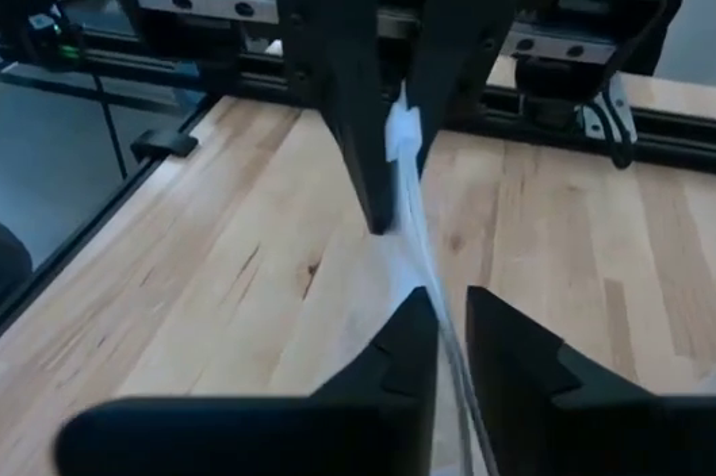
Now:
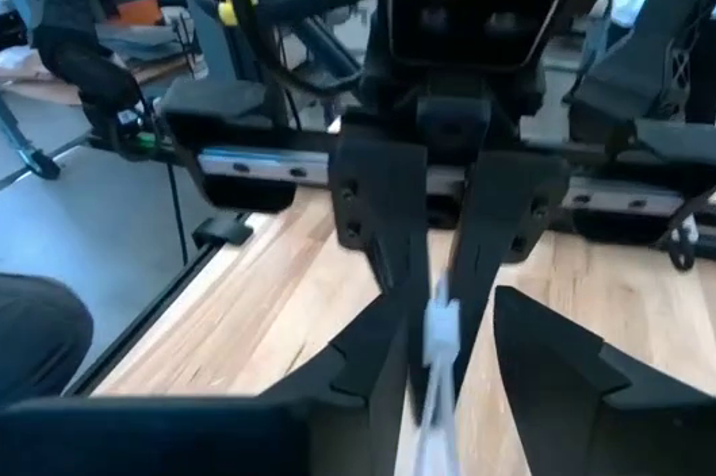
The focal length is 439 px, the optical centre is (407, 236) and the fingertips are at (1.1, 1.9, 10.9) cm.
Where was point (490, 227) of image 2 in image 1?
[441, 55]
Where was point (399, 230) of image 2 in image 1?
[351, 58]
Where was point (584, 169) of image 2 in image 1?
[526, 14]
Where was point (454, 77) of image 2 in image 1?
out of view
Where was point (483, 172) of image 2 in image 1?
[434, 1]
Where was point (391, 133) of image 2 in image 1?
out of view
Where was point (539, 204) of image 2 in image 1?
[486, 36]
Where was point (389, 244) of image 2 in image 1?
[342, 76]
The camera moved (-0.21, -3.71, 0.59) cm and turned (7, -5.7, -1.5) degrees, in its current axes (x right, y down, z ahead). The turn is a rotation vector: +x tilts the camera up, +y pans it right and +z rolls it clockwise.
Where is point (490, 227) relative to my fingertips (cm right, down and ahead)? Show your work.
Match in image 1: (441, 55)
Lens distortion: small
Corrected for the turn = (441, 55) rotated by (-7, 5.7, 1.5) degrees = (487, 115)
Disparity in y = 115 - 227 = -112 px
Pixels from centre = 115 - 236 = -121 px
Depth = (focal length * move down - pixels from centre * move ahead) / disparity = (439 * (-3.71) - (-121) * 0.59) / (-112) = (-1628.69 - (-71.39)) / (-112) = -1557.3 / (-112) = 13.9 cm
Right of the camera = (x - centre x) * depth / focal length = (490 - 407) * 13.9 / 439 = 2.6 cm
Down from the camera = (y - centre y) * depth / focal length = (227 - 236) * 13.9 / 439 = -0.3 cm
From the fingertips = (right, down, depth) - fingertips = (2.6, -0.3, 13.9) - (1.1, 1.9, 10.9) = (1.5, -2.2, 3.0) cm
Between the fingers? no
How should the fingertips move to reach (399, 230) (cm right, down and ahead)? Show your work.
Match in image 1: (351, 58)
Lens distortion: small
Corrected for the turn = (351, 58) rotated by (-7, 5.7, 1.5) degrees = (400, 118)
Disparity in y = 118 - 230 = -112 px
Pixels from centre = 118 - 236 = -118 px
Depth = (focal length * move down - pixels from centre * move ahead) / disparity = (439 * (-3.71) - (-118) * 0.59) / (-112) = (-1628.69 - (-69.62)) / (-112) = -1559.07 / (-112) = 13.9 cm
Right of the camera = (x - centre x) * depth / focal length = (399 - 407) * 13.9 / 439 = -0.3 cm
Down from the camera = (y - centre y) * depth / focal length = (230 - 236) * 13.9 / 439 = -0.2 cm
From the fingertips = (right, down, depth) - fingertips = (-0.3, -0.2, 13.9) - (1.1, 1.9, 10.9) = (-1.4, -2.1, 3.0) cm
Between the fingers? no
